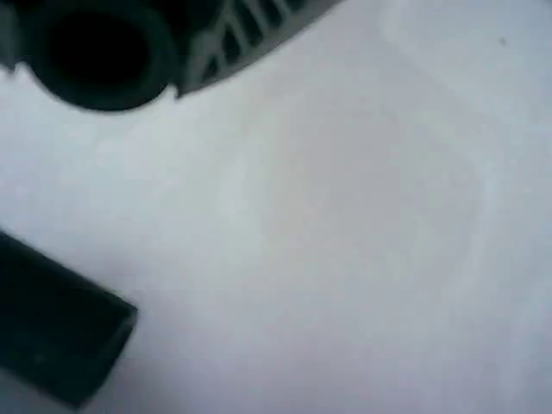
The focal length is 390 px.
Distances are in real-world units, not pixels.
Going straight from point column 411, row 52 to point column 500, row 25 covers 3.4 centimeters.
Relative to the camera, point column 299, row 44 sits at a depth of 15.8 centimeters.
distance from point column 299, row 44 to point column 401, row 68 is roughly 4.3 centimeters
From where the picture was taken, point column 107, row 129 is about 17.8 centimeters away.
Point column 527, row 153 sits 17.4 centimeters from the camera.
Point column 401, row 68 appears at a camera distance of 16.1 centimeters.
